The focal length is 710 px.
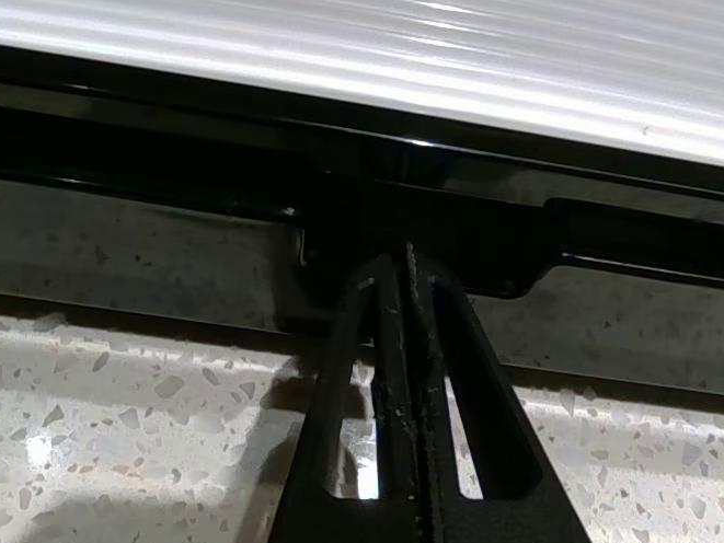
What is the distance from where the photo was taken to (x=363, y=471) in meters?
0.148

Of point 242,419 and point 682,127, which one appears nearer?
point 682,127

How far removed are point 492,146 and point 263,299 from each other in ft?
0.181

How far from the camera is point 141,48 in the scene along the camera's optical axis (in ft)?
0.377

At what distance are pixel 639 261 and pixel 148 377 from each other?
103 millimetres

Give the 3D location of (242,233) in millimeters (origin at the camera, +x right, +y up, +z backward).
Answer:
(-21, 6, -123)

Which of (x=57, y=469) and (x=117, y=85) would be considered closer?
(x=117, y=85)

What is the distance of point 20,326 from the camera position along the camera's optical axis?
157mm

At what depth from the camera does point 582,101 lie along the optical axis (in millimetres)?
125

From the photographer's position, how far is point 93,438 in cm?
14.6

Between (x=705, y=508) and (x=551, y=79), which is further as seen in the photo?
(x=705, y=508)

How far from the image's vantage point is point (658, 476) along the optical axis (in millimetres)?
163

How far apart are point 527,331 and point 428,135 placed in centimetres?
5.0

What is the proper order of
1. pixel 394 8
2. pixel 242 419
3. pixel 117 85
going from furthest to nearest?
1. pixel 242 419
2. pixel 394 8
3. pixel 117 85

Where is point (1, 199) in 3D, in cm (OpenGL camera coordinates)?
(-6.1, 1.2, -11.9)

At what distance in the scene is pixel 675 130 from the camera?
0.125 metres

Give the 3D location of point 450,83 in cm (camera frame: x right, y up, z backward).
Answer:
(1.5, 3.1, -12.2)

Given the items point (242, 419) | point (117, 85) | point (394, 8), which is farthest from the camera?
point (242, 419)

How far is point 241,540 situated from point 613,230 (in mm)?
93

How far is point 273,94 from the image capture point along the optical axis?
0.368 feet

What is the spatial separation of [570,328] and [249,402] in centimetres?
7.0

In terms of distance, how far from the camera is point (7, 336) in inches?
6.11

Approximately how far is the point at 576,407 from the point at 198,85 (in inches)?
4.44
